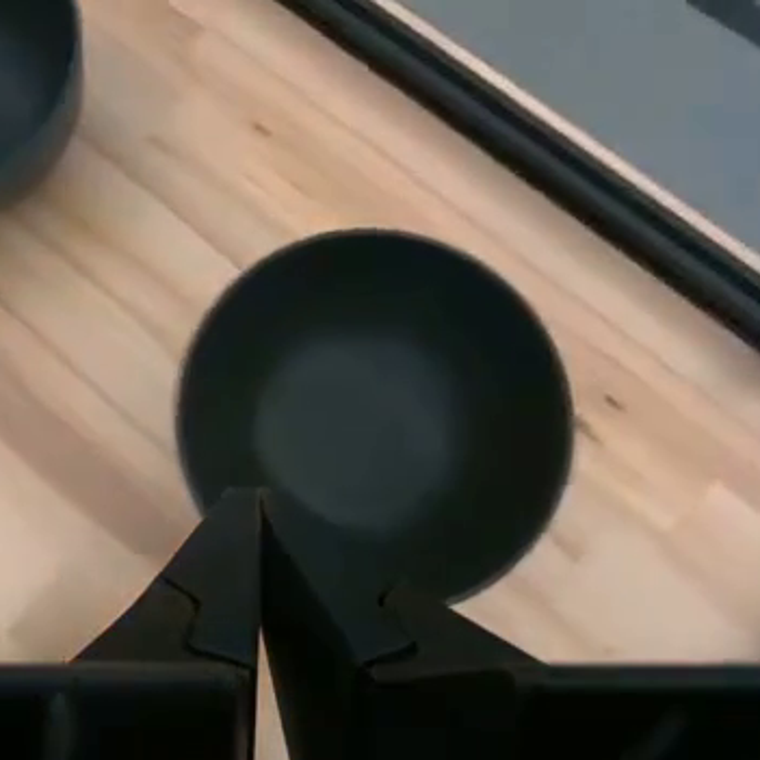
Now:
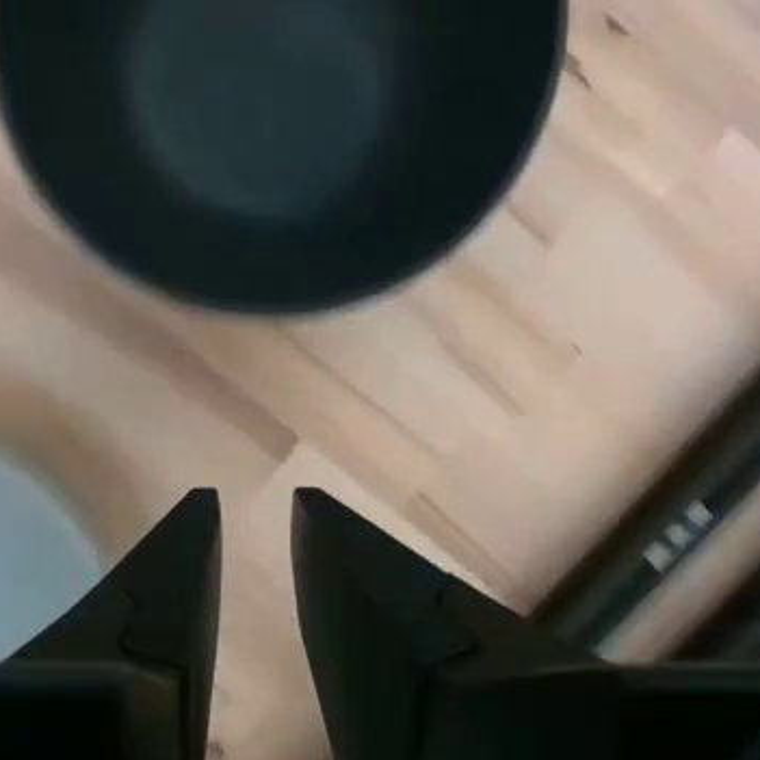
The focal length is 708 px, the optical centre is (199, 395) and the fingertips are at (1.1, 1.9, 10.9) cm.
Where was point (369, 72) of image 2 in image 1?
[435, 429]
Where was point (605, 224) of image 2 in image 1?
[623, 548]
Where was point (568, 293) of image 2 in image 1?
[599, 603]
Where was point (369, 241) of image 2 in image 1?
[443, 559]
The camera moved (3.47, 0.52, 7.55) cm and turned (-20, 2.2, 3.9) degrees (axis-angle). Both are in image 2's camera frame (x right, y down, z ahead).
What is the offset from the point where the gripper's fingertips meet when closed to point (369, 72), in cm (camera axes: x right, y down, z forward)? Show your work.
Match in image 1: (435, 429)
Lens distortion: small
Corrected for the turn = (435, 429) rotated by (20, -2.2, -3.9) degrees = (409, 160)
Shift in y = 160 − 72 = 88 px
Pixels from centre = 160 − 395 = -235 px
Depth = (focal length × move down − pixels from centre × move ahead) ÷ shift = (708 × 0.52 − (-235) × 7.55) ÷ 88 = (368.16 − (-1774.25)) ÷ 88 = 2142.41 ÷ 88 = 24.3 cm
Right of the camera = (x − centre x) × depth ÷ focal length = (369 − 199) × 24.3 ÷ 708 = 5.8 cm
Down from the camera = (y − centre y) × depth ÷ focal length = (72 − 395) × 24.3 ÷ 708 = -11.1 cm
Offset = (right, down, depth) − fingertips = (5.8, -11.1, 24.3) − (1.1, 1.9, 10.9) = (4.7, -13.0, 13.4) cm
If I closed now, would that point be between the fingertips? no
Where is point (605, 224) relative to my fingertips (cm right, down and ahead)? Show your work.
Match in image 1: (623, 548)
Lens distortion: too large to triangulate
Depth ≈ 26.2 cm
Right of the camera ≈ 15.2 cm
Down from the camera ≈ -6.4 cm
Offset = (right, down, depth) − fingertips = (15.2, -6.4, 26.2) − (1.1, 1.9, 10.9) = (14.1, -8.3, 15.3) cm
If I closed now, would that point be between the fingertips? no
